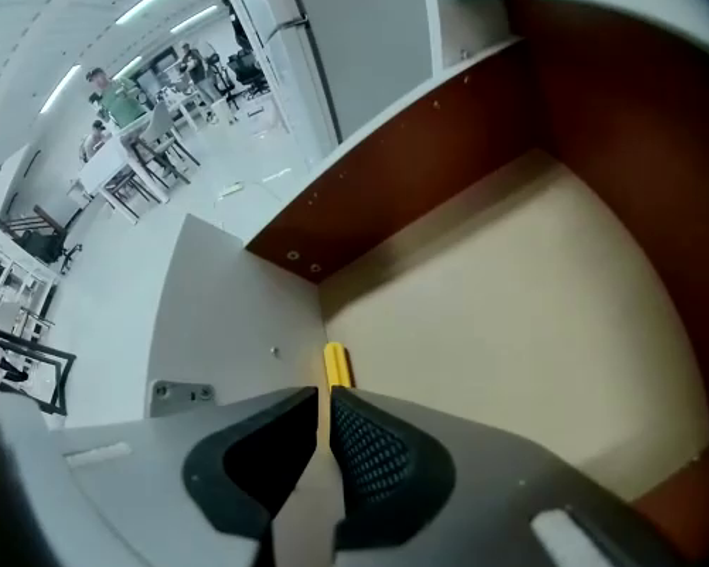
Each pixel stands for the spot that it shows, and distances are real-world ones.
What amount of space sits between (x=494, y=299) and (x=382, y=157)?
13.3 cm

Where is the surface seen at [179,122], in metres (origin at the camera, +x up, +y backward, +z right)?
(3.499, -2.963, -3.581)

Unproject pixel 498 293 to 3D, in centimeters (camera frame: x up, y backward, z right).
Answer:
(-0.7, -15.1, 11.1)

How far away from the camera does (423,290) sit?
0.607 ft

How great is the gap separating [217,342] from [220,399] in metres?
0.036

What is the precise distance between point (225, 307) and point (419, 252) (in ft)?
0.561

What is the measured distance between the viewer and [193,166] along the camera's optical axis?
186.3 centimetres

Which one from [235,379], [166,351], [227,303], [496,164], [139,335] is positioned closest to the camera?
[166,351]

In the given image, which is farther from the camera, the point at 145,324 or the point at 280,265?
the point at 145,324

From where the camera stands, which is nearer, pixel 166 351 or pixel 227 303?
pixel 166 351

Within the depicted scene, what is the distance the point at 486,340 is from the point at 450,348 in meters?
0.028

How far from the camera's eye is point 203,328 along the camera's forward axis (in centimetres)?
11.3

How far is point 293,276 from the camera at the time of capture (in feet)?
0.742

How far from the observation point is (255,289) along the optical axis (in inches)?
6.69

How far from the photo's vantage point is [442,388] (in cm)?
15.4

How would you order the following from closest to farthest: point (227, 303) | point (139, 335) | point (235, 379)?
point (235, 379) → point (227, 303) → point (139, 335)

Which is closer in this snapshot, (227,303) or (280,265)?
(227,303)

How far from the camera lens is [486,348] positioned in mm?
146

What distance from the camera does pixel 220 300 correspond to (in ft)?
0.438

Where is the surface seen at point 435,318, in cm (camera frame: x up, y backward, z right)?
(-2.9, -17.3, 6.7)

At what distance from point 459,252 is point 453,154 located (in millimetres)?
80

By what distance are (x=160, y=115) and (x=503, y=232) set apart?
2.539 metres

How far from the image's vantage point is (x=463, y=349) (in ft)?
0.507
